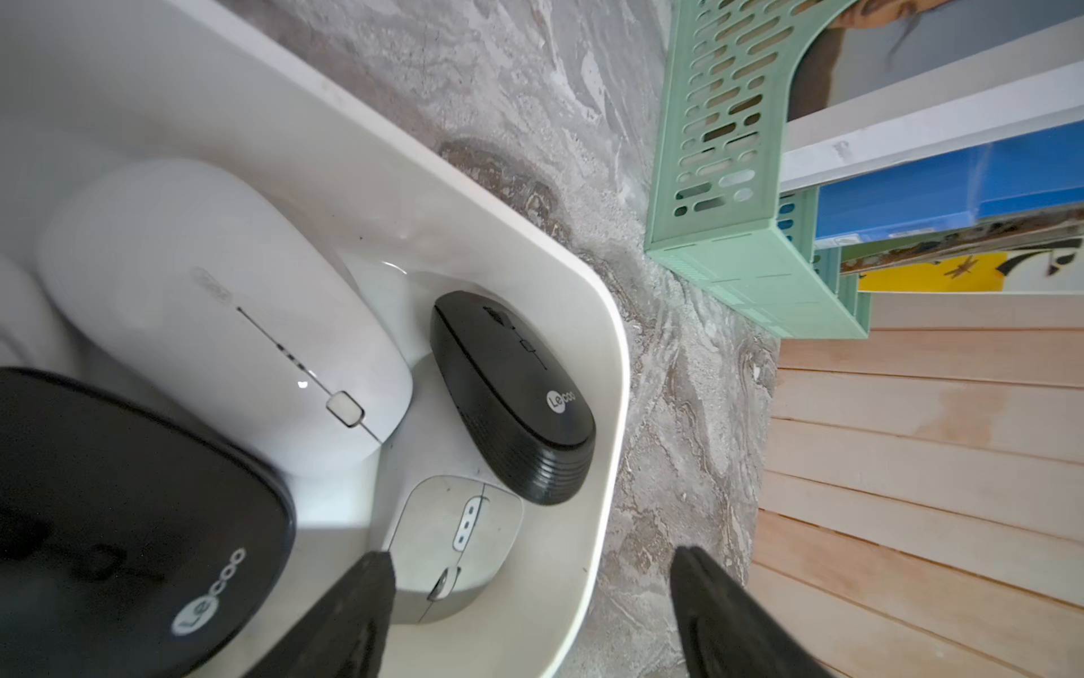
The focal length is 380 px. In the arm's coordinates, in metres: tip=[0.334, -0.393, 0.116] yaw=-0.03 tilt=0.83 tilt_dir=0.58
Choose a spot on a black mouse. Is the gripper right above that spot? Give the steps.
Black mouse: pixel (517, 399)
Going straight down, the gripper lands at: (416, 484)
Offset right in the image ≈ 0.028 m
Offset up in the image ≈ 0.030 m
Image right, in the arm's axes = (cos(yaw), sin(yaw)) = (cos(-0.03), sin(-0.03)) = (1.000, -0.030)
Image up, in the arm's axes = (-sin(yaw), cos(yaw)) = (0.030, 1.000)
Move = offset right × image right + offset up × image up = 0.028 × (1.000, -0.030) + 0.030 × (0.030, 1.000) = (0.029, 0.029) m
New position = tip + move = (0.334, -0.393) + (0.029, 0.029) = (0.363, -0.364) m
Length of the move = √(0.029² + 0.029²) = 0.041 m
Lined up (within 0.02 m)? 0.041 ≥ 0.02, so no
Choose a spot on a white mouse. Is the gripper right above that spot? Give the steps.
White mouse: pixel (178, 269)
Going straight down, the gripper lands at: (416, 484)
Offset right in the image ≈ -0.065 m
Offset up in the image ≈ 0.071 m
Image right, in the arm's axes = (cos(yaw), sin(yaw)) = (cos(-0.03), sin(-0.03)) = (1.000, -0.030)
Image up, in the arm's axes = (-sin(yaw), cos(yaw)) = (0.030, 1.000)
Move = offset right × image right + offset up × image up = -0.065 × (1.000, -0.030) + 0.071 × (0.030, 1.000) = (-0.063, 0.073) m
New position = tip + move = (0.334, -0.393) + (-0.063, 0.073) = (0.271, -0.320) m
Length of the move = √((-0.063)² + 0.073²) = 0.096 m
Lined up (within 0.02 m)? 0.096 ≥ 0.02, so no
